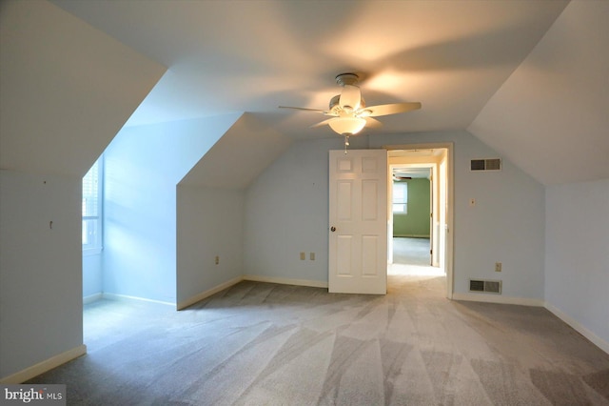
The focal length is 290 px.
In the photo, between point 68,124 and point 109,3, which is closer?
point 109,3

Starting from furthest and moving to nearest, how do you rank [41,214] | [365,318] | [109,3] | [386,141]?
[386,141], [365,318], [41,214], [109,3]

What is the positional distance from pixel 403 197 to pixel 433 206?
5590 millimetres

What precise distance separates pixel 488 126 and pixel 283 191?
112 inches

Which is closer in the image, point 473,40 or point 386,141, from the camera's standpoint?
point 473,40

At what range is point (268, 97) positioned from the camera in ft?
9.03

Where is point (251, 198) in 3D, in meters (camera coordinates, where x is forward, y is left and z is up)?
(4.77, 0.87, 0.07)

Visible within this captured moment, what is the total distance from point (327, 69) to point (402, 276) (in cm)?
394

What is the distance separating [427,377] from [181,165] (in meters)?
3.17

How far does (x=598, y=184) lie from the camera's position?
269 centimetres

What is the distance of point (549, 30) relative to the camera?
1.64 metres

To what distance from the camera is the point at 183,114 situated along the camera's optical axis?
3.26m

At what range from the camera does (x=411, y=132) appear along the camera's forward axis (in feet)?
13.2

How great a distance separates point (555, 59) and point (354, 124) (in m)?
1.30

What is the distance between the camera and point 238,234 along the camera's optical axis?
4645 mm

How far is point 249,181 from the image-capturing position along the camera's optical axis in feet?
15.3

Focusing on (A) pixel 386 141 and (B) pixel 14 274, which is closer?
(B) pixel 14 274

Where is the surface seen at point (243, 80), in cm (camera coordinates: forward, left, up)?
(237, 50, 100)

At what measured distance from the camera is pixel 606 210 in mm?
2564

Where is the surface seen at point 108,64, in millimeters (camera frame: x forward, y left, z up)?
(1895, 1284, 904)

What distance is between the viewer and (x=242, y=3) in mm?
1458

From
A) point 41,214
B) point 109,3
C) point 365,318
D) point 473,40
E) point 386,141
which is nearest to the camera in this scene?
point 109,3

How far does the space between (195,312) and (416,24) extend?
3432 mm
